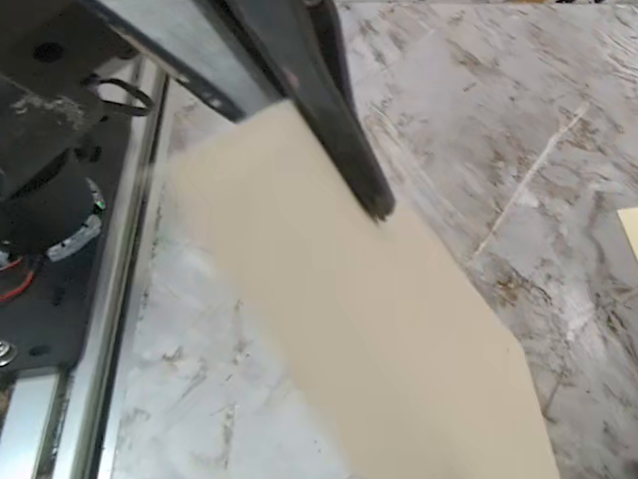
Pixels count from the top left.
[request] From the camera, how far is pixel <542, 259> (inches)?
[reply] 18.6
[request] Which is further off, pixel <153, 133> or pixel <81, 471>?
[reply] pixel <153, 133>
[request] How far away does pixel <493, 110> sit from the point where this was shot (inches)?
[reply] 22.2
